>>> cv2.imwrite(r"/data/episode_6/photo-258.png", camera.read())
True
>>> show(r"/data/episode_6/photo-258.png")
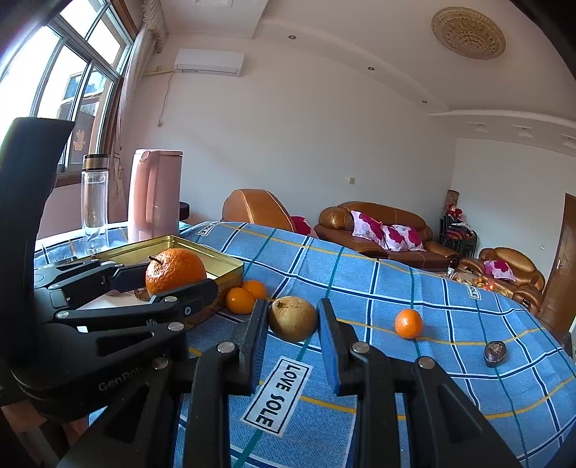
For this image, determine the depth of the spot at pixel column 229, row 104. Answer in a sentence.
The distance between the lens and the spot at pixel column 229, row 104 is 207.6 cm.
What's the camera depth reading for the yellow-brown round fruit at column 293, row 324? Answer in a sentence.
In camera coordinates, the yellow-brown round fruit at column 293, row 324 has a depth of 10.5 cm.
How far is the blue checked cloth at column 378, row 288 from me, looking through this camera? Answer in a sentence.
From the lens, the blue checked cloth at column 378, row 288 is about 37.0 cm away.
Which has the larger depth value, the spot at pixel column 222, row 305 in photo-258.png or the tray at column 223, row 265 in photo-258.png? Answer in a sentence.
Between the spot at pixel column 222, row 305 in photo-258.png and the tray at column 223, row 265 in photo-258.png, the greater distance from the camera belongs to the tray at column 223, row 265 in photo-258.png.
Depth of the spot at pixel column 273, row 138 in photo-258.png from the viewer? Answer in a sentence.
The spot at pixel column 273, row 138 in photo-258.png appears at a camera distance of 237.5 cm.
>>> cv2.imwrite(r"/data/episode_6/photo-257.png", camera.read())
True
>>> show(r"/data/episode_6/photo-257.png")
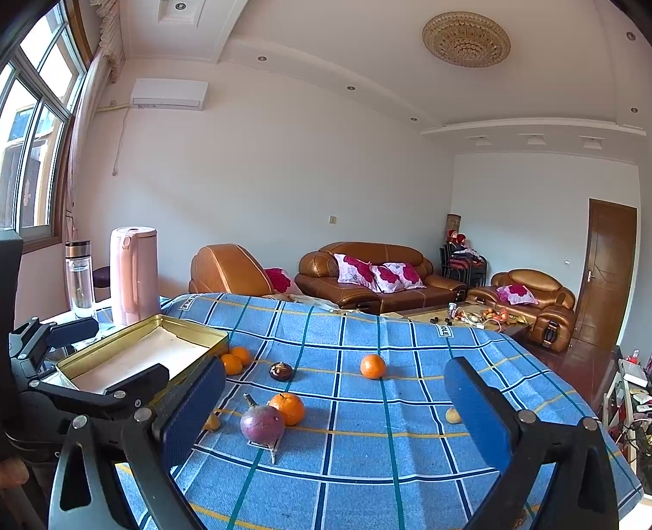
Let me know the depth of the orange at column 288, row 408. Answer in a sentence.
In this image, the depth of the orange at column 288, row 408 is roughly 29.5 cm.
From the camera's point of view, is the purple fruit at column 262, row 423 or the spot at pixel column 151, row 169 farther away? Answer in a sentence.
Between the purple fruit at column 262, row 423 and the spot at pixel column 151, row 169, the one that lies farther from the camera is the spot at pixel column 151, row 169.
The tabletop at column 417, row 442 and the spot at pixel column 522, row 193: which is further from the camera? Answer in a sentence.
Given the tabletop at column 417, row 442 and the spot at pixel column 522, row 193, the farther one from the lens is the spot at pixel column 522, row 193.
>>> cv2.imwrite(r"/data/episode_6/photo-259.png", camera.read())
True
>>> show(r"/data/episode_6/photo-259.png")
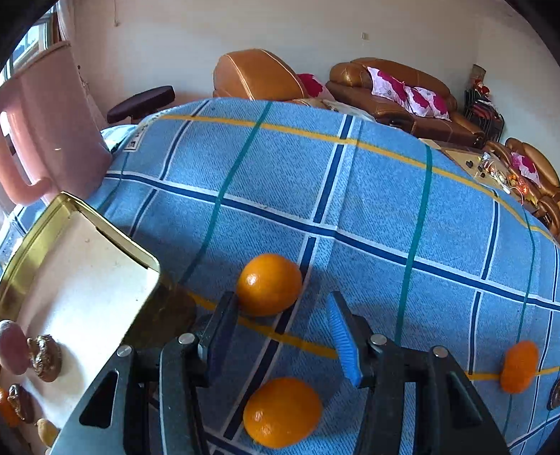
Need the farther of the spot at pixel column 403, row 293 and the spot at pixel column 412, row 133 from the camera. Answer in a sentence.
Ranking the spot at pixel column 403, row 293 and the spot at pixel column 412, row 133 by depth, the farther comes out as the spot at pixel column 412, row 133.
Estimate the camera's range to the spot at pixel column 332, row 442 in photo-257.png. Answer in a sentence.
The distance from the camera to the spot at pixel column 332, row 442 in photo-257.png comes out to 27.2 cm.
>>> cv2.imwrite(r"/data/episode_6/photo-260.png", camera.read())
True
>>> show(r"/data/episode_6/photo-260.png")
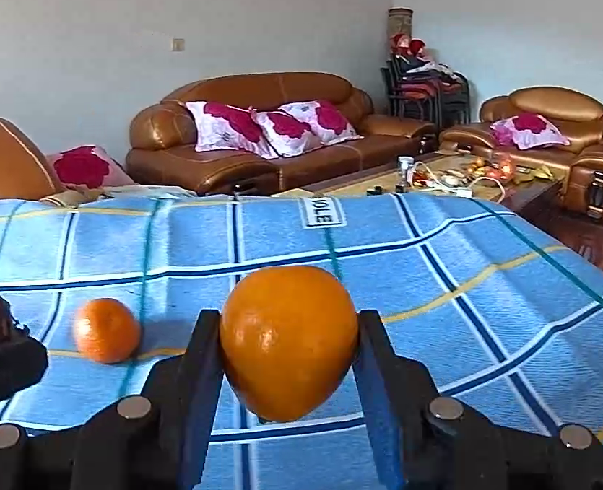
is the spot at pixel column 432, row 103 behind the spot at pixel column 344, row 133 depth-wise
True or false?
true
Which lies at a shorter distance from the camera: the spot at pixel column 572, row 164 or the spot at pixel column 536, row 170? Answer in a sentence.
From the camera's viewpoint, the closer of the spot at pixel column 572, row 164 and the spot at pixel column 536, row 170 is the spot at pixel column 536, row 170.
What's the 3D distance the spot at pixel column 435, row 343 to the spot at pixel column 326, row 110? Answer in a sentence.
The distance from the spot at pixel column 435, row 343 to the spot at pixel column 326, row 110 is 291.1 cm.
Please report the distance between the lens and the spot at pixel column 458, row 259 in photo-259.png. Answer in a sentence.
In camera coordinates, the spot at pixel column 458, row 259 in photo-259.png has a depth of 12.9 cm.
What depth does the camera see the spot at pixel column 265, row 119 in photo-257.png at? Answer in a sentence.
The spot at pixel column 265, row 119 in photo-257.png appears at a camera distance of 253.1 cm.
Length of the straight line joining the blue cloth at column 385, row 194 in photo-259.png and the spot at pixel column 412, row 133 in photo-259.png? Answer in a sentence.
The real-world distance between the blue cloth at column 385, row 194 in photo-259.png and the spot at pixel column 412, row 133 in photo-259.png is approximately 201.0 cm.
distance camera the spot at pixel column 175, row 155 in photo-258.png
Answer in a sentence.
Seen from the camera, the spot at pixel column 175, row 155 in photo-258.png lies at a depth of 41.0 cm.
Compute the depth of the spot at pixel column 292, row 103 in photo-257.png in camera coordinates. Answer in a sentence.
Relative to the camera, the spot at pixel column 292, row 103 in photo-257.png sits at a depth of 264.4 cm.
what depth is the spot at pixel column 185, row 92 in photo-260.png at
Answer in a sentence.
Measured from the camera, the spot at pixel column 185, row 92 in photo-260.png is 267.6 cm away.
